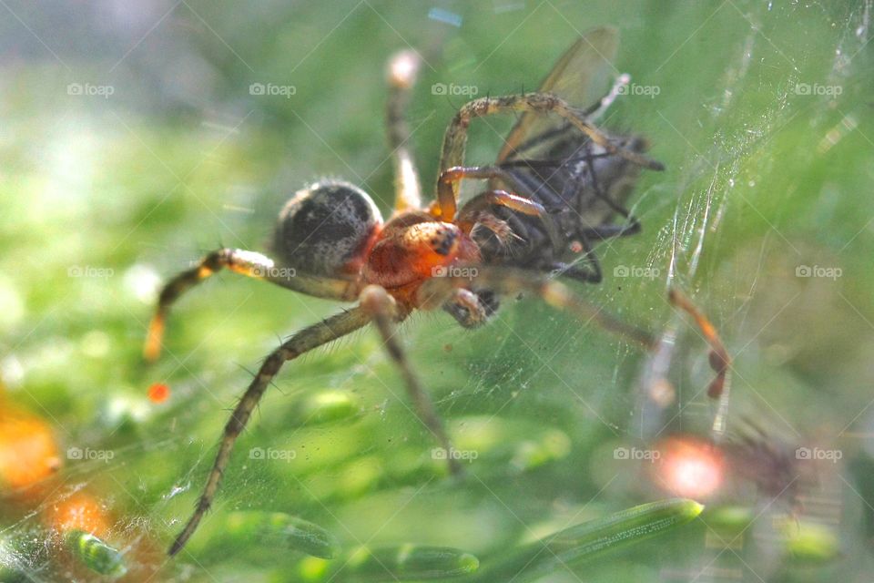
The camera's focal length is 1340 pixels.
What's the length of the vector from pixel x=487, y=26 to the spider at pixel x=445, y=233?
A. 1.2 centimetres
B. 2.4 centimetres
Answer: A. 1.2 centimetres
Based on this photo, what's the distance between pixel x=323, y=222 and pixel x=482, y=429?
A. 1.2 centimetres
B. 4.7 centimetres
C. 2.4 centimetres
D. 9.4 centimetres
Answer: A. 1.2 centimetres
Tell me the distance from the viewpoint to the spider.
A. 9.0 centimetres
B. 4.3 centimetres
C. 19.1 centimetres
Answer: B. 4.3 centimetres
